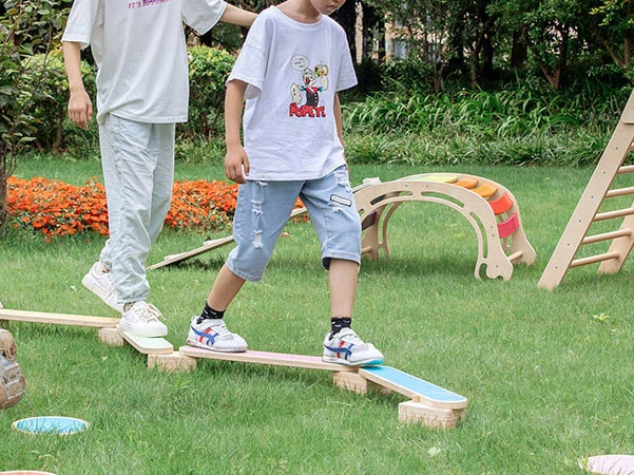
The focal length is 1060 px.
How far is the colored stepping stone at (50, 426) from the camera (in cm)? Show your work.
Endpoints: (12, 423), (88, 427)
Real size ≈ 25.1 cm
Apparent size = sqrt((88 - 12)^2 + (427 - 423)^2) = 76 px
Depth = focal length * real size / apparent size = 1060 * 25.1 / 76 = 350.1 cm
